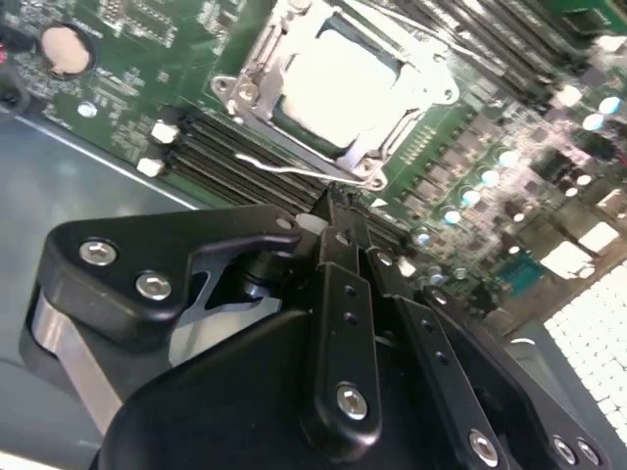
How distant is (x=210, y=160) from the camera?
20.4 centimetres

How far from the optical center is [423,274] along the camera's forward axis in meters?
0.244

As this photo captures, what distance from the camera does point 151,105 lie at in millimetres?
191

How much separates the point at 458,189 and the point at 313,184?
0.262ft

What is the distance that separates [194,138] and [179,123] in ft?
0.043

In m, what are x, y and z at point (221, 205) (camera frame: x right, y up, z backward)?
(-0.050, 0.016, -0.219)

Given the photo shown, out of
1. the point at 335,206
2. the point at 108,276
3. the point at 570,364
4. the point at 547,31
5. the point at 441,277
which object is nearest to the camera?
the point at 108,276

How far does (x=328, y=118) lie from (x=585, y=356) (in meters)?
0.171

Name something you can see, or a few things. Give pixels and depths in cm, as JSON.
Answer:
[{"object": "socket", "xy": [333, 79], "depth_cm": 17.6}]

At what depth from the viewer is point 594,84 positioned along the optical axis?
183 millimetres

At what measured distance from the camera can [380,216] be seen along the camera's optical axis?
0.733 ft

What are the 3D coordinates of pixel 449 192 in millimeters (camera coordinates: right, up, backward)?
(76, 23, -215)

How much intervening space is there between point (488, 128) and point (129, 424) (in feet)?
0.648

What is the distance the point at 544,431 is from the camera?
7.9 centimetres

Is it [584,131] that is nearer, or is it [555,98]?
[555,98]

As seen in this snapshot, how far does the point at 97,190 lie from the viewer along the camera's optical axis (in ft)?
0.616

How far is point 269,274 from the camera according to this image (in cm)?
10.8

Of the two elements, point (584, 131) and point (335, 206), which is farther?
point (584, 131)
